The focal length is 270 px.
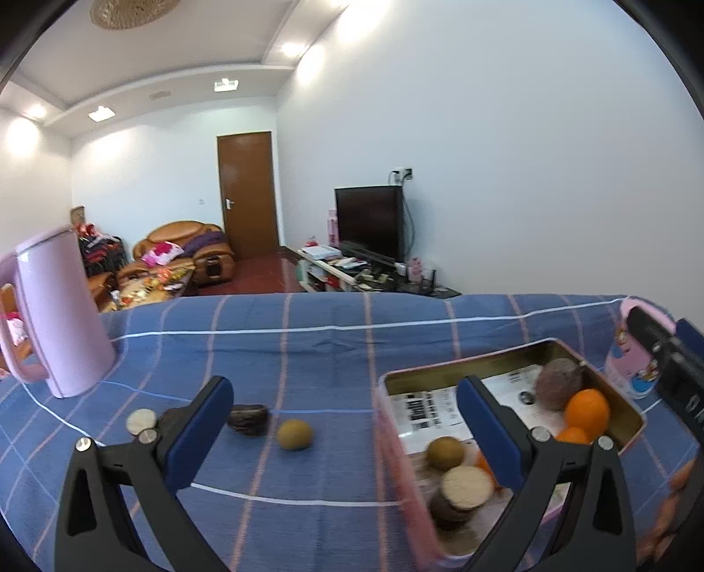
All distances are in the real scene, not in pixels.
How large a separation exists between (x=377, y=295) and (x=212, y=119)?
4497mm

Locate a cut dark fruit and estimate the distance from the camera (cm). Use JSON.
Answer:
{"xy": [465, 482], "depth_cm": 11.8}

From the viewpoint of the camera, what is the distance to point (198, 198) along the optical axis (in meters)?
3.45

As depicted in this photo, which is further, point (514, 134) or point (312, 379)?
point (514, 134)

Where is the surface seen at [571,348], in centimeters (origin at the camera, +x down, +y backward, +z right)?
(5.7, -23.6, 27.5)

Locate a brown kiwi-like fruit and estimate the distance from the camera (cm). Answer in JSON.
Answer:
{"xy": [445, 452], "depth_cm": 15.0}

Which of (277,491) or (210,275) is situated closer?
(277,491)

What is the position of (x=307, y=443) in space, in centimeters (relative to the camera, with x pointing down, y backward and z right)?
(11.0, -18.6, -2.8)

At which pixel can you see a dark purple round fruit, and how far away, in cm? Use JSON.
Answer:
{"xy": [559, 383], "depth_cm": 17.0}

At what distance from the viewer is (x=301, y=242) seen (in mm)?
3483

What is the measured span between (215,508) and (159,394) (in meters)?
0.16

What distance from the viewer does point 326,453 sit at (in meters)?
0.18

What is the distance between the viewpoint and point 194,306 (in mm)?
311

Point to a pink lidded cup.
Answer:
[627,360]

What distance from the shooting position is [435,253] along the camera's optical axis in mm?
1427

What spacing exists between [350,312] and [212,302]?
0.584 feet

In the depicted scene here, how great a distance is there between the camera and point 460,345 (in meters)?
0.26

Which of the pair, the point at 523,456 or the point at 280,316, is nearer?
the point at 523,456

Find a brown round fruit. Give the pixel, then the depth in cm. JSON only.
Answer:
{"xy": [295, 434], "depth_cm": 18.3}

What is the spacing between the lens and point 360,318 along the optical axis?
28.1cm

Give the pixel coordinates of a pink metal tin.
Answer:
(630, 408)

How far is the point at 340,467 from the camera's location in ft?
0.56

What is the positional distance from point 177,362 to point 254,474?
18.3cm
